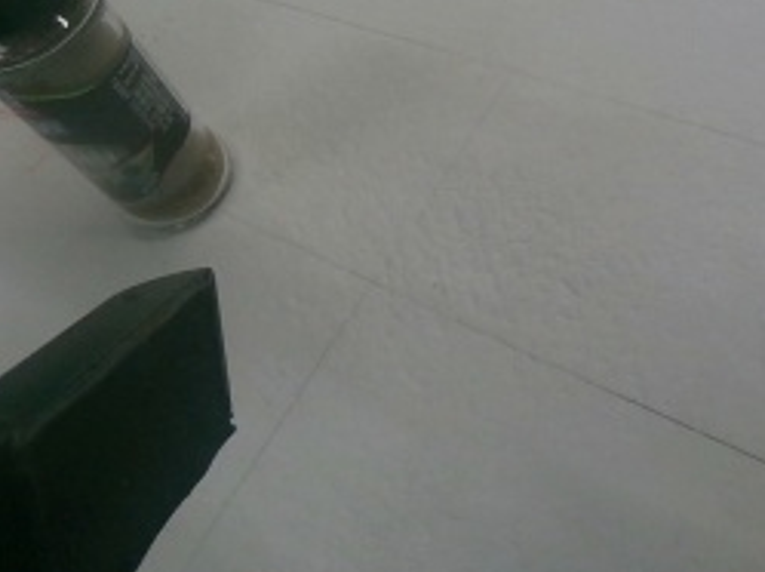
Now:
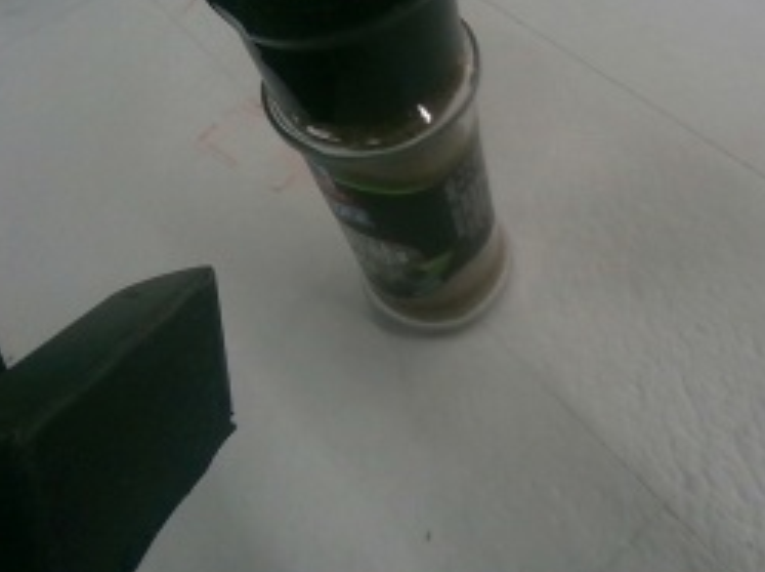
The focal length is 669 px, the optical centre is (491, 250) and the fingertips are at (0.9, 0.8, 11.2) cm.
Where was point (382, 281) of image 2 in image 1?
[113, 189]
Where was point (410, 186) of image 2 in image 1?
[80, 88]
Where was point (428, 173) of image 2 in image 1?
[92, 75]
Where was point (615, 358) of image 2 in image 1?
[324, 200]
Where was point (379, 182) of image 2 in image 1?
[53, 90]
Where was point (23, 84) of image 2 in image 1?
out of view
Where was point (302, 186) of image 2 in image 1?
[50, 159]
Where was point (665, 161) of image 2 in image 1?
[342, 52]
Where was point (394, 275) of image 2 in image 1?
[116, 177]
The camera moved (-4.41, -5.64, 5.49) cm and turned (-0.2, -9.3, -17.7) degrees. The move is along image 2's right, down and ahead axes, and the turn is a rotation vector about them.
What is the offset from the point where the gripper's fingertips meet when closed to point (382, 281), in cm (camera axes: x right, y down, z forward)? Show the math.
Match in image 1: (113, 189)
Lens distortion: small
Without the rotation = (113, 189) rotated by (0.2, 9.3, 17.7) degrees = (277, 103)
Shift in y = 103 - 281 = -178 px
Pixels from centre = 103 - 250 = -147 px
Depth = (focal length * move down - pixels from centre * move ahead) / shift = (669 * (-5.64) - (-147) * 5.49) / (-178) = (-3773.16 - (-807.03)) / (-178) = -2966.13 / (-178) = 16.7 cm
Right of the camera = (x - centre x) * depth / focal length = (382 - 491) * 16.7 / 669 = -2.7 cm
Down from the camera = (y - centre y) * depth / focal length = (281 - 250) * 16.7 / 669 = 0.8 cm
Offset = (right, down, depth) - fingertips = (-2.7, 0.8, 16.7) - (0.9, 0.8, 11.2) = (-3.6, 0.0, 5.5) cm
Would closing now pinch that exact spot? no
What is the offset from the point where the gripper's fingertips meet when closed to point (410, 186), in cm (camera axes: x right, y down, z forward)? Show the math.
Match in image 1: (80, 88)
Lens distortion: small
Without the rotation = (80, 88) rotated by (0.2, 9.3, 17.7) degrees = (277, 4)
Shift in y = 4 - 186 = -182 px
Pixels from centre = 4 - 250 = -246 px
Depth = (focal length * move down - pixels from centre * move ahead) / shift = (669 * (-5.64) - (-246) * 5.49) / (-182) = (-3773.16 - (-1350.54)) / (-182) = -2422.62 / (-182) = 13.3 cm
Right of the camera = (x - centre x) * depth / focal length = (410 - 491) * 13.3 / 669 = -1.6 cm
Down from the camera = (y - centre y) * depth / focal length = (186 - 250) * 13.3 / 669 = -1.3 cm
Offset = (right, down, depth) - fingertips = (-1.6, -1.3, 13.3) - (0.9, 0.8, 11.2) = (-2.5, -2.1, 2.1) cm
Would closing now pinch that exact spot? no
